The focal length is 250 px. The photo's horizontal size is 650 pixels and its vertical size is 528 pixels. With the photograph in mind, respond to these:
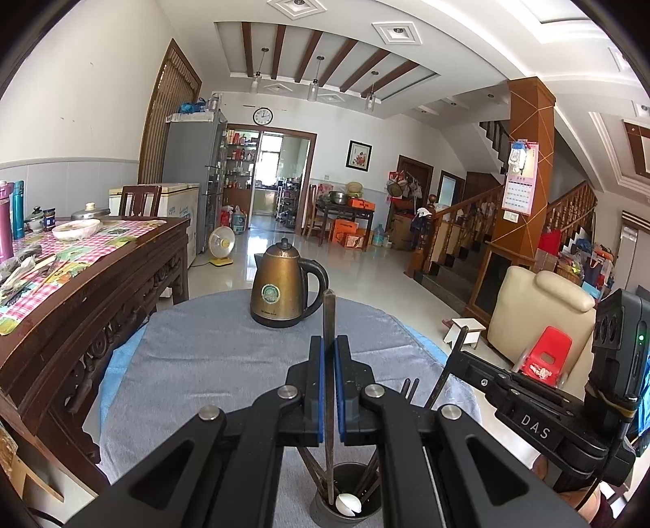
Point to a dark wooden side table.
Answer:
(81, 276)

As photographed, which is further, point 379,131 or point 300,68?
point 379,131

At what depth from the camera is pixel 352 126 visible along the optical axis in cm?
431.6

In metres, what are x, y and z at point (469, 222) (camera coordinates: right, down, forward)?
(2.200, -0.863, 3.275)

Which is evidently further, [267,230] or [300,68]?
[267,230]

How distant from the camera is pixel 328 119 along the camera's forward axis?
13.693ft

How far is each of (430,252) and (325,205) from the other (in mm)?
2010

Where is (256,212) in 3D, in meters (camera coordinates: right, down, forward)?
(-1.426, -1.401, 5.007)

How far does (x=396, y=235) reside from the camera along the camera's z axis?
5.12 meters

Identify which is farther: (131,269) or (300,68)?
(300,68)

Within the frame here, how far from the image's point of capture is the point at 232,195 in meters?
4.35

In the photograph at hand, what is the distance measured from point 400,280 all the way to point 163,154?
3.51 metres

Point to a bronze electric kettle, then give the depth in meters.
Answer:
[280,284], 0.651 meters

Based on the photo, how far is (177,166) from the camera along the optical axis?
2400mm

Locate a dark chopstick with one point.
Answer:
(329, 321)

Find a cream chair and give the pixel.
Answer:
[540, 309]

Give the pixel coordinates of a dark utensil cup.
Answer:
(326,511)

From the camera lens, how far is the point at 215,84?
9.995 ft

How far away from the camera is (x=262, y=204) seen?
16.268ft

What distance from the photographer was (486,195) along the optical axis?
10.386 feet

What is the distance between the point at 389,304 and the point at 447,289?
2.942 feet

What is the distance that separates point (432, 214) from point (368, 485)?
3418 millimetres
